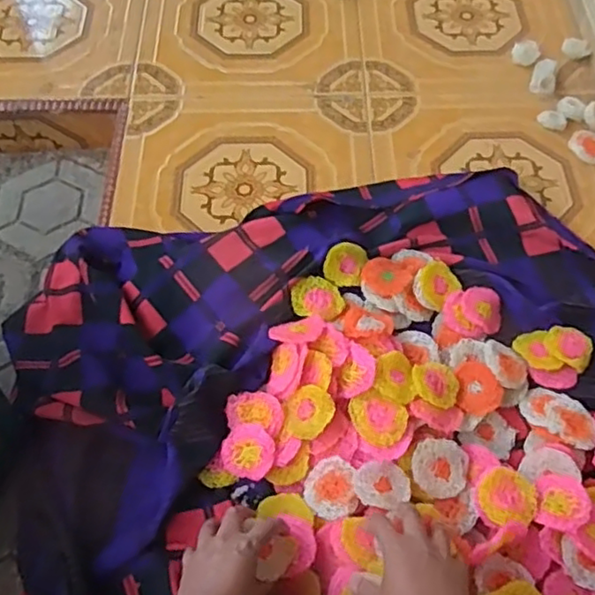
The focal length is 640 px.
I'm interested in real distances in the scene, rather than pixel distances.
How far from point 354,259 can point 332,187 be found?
0.150m

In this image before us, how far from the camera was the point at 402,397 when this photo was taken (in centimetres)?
73.2

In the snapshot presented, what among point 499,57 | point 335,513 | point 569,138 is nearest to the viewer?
point 335,513

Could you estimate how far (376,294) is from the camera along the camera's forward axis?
823mm

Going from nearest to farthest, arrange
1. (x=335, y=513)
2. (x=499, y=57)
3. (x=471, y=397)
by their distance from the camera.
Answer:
(x=335, y=513), (x=471, y=397), (x=499, y=57)

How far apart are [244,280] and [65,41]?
0.595m

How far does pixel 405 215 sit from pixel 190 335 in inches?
13.38

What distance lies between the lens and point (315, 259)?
2.747ft

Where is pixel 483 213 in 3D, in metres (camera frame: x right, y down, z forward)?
(0.258, -0.117, 0.884)

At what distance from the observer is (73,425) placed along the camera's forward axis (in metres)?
0.761

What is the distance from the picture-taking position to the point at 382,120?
101.0 cm

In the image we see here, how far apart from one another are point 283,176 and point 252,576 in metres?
0.573

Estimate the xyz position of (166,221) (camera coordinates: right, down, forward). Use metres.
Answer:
(-0.189, -0.110, 0.918)

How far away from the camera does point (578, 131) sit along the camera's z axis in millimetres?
968

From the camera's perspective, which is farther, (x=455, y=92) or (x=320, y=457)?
(x=455, y=92)

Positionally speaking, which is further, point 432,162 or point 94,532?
point 432,162

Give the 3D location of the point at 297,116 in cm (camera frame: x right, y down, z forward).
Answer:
(-0.1, -28.9, 101.5)

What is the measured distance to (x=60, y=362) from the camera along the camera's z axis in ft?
2.654

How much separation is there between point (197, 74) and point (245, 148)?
17.8cm

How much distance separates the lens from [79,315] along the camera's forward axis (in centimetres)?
83.3

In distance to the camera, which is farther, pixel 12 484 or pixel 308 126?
pixel 308 126

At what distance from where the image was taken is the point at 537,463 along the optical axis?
2.343 ft

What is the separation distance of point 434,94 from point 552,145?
20.3 cm
